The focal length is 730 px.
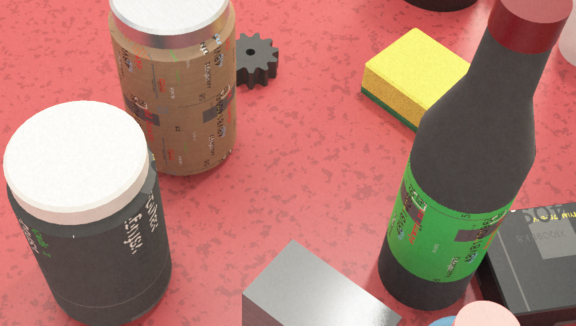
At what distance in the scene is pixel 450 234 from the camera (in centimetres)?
38.9

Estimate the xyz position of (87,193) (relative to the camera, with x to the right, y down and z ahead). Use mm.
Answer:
(-96, 15, 347)

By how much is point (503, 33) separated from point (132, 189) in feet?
0.613

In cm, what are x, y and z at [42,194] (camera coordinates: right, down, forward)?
(-11.6, 1.5, 34.5)

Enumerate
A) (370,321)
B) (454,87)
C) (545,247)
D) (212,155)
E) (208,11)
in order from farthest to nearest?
(212,155)
(545,247)
(208,11)
(370,321)
(454,87)

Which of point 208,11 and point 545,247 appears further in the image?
point 545,247

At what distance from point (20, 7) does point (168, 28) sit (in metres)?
0.263

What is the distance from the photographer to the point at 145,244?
39.3 cm

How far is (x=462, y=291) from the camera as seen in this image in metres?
0.458

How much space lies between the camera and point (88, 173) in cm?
35.4

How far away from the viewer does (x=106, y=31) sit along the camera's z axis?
0.598m

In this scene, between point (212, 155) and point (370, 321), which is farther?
point (212, 155)

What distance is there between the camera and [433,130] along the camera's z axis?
357mm

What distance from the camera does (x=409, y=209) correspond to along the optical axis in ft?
1.306

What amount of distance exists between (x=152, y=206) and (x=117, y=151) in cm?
3.7

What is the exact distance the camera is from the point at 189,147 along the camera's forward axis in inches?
19.09

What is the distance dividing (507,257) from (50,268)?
0.272 metres

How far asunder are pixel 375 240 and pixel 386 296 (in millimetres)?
42

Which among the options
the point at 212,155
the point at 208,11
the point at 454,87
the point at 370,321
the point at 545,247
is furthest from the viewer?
the point at 212,155

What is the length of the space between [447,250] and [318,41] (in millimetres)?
258

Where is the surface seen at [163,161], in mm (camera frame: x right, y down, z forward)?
(-85, -1, 498)

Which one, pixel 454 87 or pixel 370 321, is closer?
pixel 454 87

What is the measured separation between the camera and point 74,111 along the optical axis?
1.236 feet
